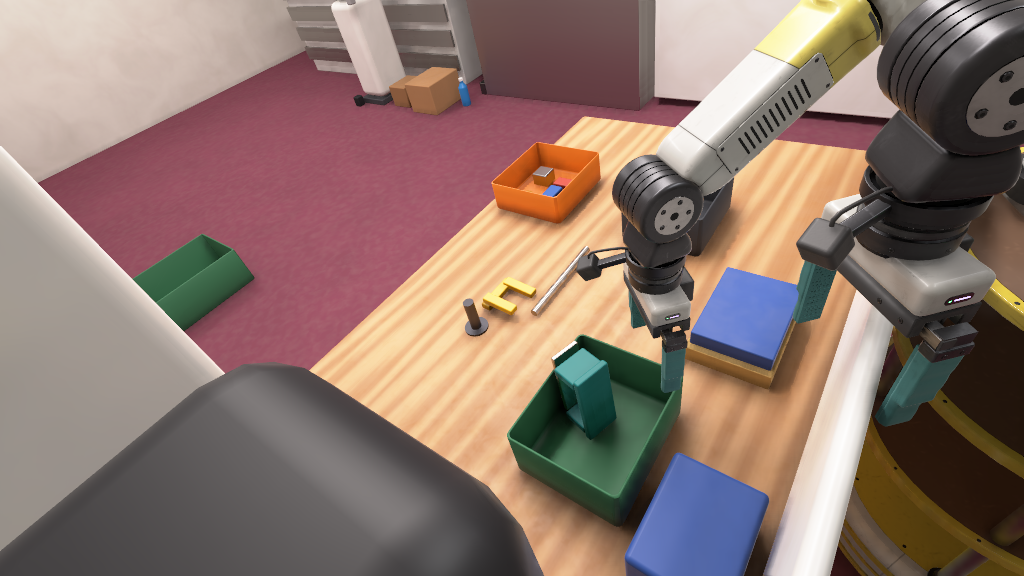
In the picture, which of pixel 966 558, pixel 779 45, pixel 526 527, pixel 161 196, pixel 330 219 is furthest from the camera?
pixel 161 196

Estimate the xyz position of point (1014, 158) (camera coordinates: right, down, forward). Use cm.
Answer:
(28.3, -7.3, 27.6)

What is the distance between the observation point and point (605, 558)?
2.167 feet

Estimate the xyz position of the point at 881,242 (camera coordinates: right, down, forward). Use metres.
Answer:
(0.255, -0.031, 0.338)

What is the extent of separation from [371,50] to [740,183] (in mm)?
3405

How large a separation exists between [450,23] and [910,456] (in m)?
3.762

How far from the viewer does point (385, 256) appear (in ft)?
8.159

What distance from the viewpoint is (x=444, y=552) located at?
0.072 m

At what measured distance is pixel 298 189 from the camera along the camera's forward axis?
3204 millimetres

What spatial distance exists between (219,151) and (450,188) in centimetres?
234.3

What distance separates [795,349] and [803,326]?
0.187 ft

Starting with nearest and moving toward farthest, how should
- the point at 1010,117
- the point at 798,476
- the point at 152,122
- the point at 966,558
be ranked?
the point at 1010,117
the point at 798,476
the point at 966,558
the point at 152,122

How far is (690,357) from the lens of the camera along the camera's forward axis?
850 millimetres

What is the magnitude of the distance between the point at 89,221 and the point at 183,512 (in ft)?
14.767

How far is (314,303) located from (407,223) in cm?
65.9

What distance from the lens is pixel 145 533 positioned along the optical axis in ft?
0.260

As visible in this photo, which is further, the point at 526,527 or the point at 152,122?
the point at 152,122

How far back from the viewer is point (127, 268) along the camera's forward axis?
2888 mm

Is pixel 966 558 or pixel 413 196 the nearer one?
pixel 966 558

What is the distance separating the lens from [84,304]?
294 mm

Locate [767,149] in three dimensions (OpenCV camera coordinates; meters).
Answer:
(0.665, -0.360, 1.274)

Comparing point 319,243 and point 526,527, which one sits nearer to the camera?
point 526,527

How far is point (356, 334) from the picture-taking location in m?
1.066
